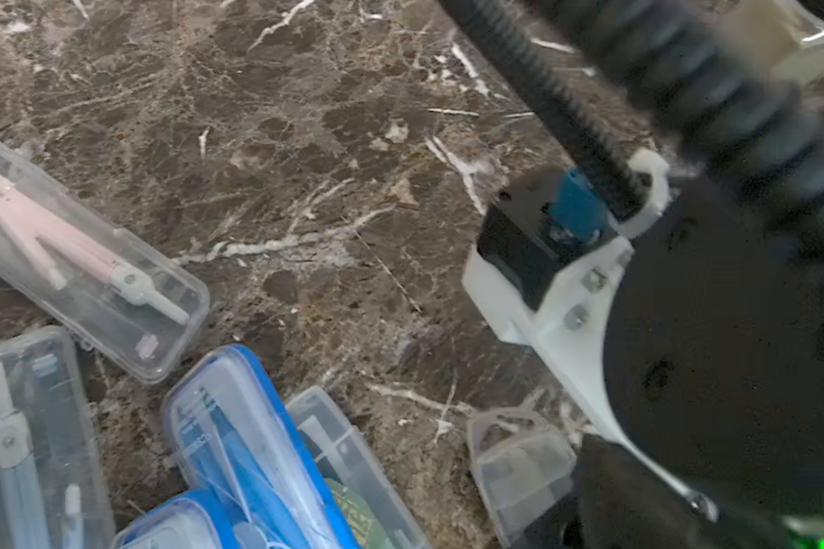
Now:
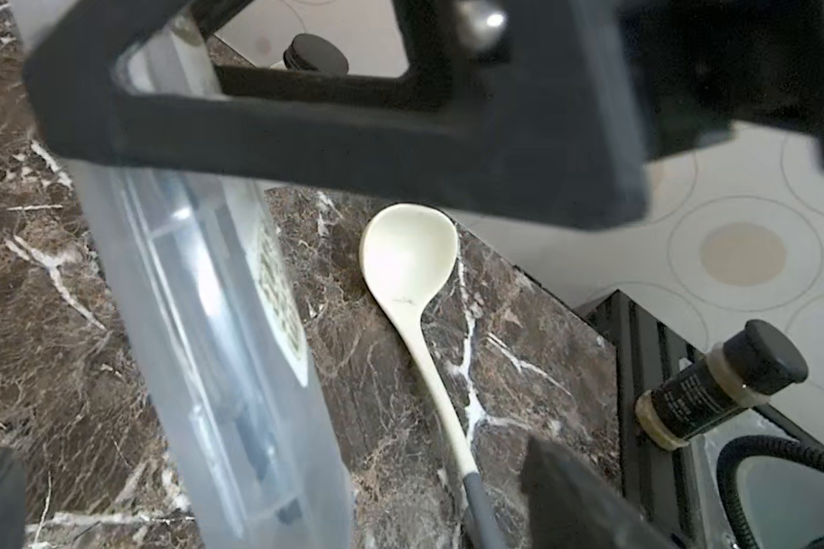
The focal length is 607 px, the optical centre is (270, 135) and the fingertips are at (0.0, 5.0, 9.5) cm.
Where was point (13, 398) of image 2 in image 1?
[427, 287]
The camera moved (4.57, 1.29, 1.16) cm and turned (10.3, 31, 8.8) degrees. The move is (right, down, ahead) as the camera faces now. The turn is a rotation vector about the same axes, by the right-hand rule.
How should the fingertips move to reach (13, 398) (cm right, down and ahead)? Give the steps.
Same point in image 1: (427, 287)
Lens distortion: small
Corrected for the turn = (427, 287) rotated by (-10.3, -31, -8.8) degrees = (122, 410)
Disparity in x = 122 - 13 = 109 px
Pixels from centre = 122 - 270 = -148 px
Depth = (focal length · move right - pixels from centre · move ahead) / disparity = (607 · 4.57 - (-148) · 1.16) / 109 = (2773.99 - (-171.68)) / 109 = 2945.67 / 109 = 27.0 cm
Right of the camera ≈ -11.5 cm
Down from the camera ≈ 11.0 cm
Offset = (right, down, depth) - fingertips = (-11.5, 11.0, 27.0) - (0.0, 5.0, 9.5) = (-11.5, 6.0, 17.5) cm
Would closing now pinch that exact spot? no
